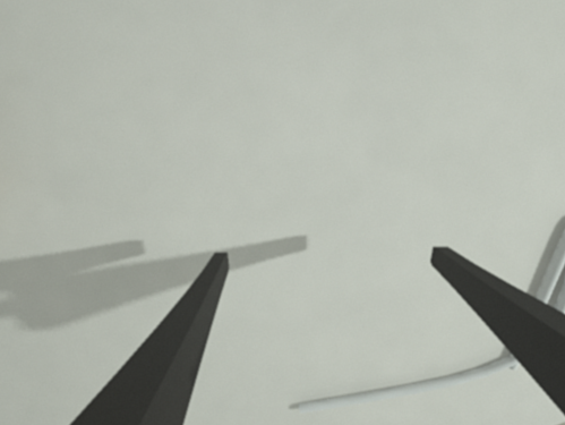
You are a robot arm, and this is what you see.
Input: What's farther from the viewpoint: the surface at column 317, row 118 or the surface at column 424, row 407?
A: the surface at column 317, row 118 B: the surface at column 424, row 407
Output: B
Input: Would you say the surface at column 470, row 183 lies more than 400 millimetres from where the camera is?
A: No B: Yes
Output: A
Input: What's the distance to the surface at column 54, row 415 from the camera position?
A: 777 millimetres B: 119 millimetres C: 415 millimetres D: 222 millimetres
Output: D
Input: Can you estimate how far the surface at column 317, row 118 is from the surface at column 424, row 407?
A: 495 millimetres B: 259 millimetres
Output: B
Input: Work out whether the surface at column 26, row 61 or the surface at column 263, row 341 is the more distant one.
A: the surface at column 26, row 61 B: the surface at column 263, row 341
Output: B
